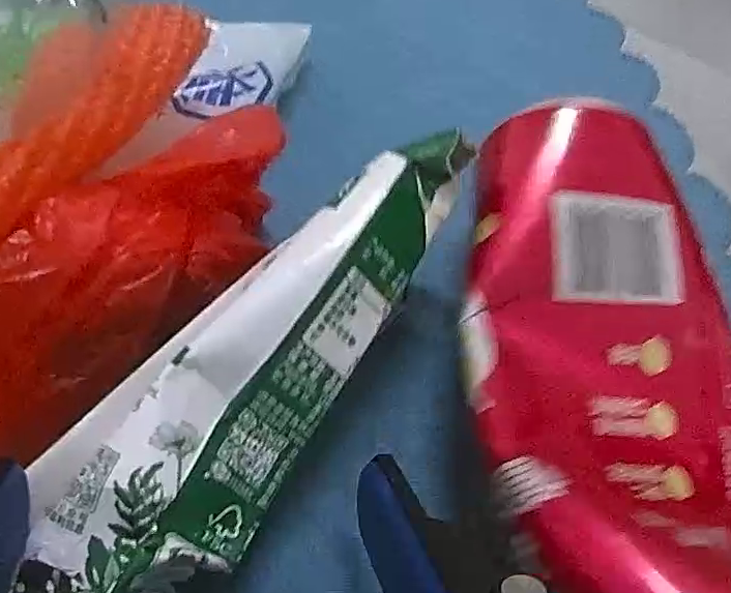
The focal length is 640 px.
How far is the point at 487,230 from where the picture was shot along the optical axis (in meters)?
0.15

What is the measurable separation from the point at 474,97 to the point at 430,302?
3.88 inches

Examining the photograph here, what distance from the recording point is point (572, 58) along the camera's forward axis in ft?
0.83

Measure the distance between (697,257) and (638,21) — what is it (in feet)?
4.84

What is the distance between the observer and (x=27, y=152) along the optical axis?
4.99 inches

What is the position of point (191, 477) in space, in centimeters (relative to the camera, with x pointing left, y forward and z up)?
(3.0, 10.6, -3.2)

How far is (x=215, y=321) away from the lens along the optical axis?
0.12 metres

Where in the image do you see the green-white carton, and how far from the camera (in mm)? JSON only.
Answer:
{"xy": [237, 405], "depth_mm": 114}

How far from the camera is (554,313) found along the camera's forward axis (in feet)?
0.45

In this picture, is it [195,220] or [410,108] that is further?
[410,108]

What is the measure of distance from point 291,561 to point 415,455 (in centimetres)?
3.9

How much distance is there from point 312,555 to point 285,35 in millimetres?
194

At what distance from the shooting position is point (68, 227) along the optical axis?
127 millimetres

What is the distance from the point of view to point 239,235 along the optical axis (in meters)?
0.16

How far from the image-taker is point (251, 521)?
117 mm

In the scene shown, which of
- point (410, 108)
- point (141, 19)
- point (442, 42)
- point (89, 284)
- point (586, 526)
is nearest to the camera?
point (586, 526)

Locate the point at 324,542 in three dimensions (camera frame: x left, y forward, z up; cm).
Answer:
(0.7, 14.0, -5.7)

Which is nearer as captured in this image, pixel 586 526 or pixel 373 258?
pixel 586 526
